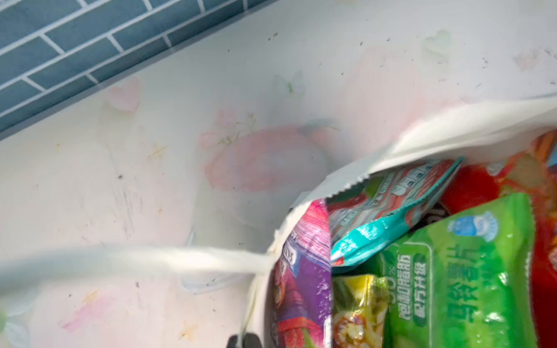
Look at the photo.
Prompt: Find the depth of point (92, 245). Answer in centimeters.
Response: 33.8 cm

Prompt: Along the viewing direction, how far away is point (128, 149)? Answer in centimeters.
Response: 36.3 cm

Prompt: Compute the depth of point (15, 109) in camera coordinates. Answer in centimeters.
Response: 36.4 cm

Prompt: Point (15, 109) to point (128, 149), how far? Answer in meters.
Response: 0.187 m

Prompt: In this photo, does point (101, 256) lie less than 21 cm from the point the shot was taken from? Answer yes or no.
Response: no

